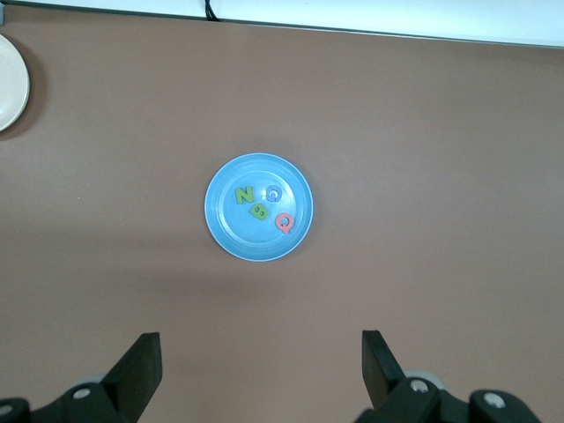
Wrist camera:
Between the spot at 284,202 and the spot at 73,242, what's the distance? [centimetres] Just the number.
40.9
Tell me how far into the scene the spot at 239,402 sits, measured from the camera. [centimetres] Just the number.
65.2
Depth of the spot at 73,242 from the viewer? [centimetres] Just the number.
64.5
For this image, determine the depth of the spot at 516,382. [centimetres] Just the number.
66.0
How much is the distance from the spot at 516,382 to the spot at 367,85? [centimetres] Just the number.
64.5
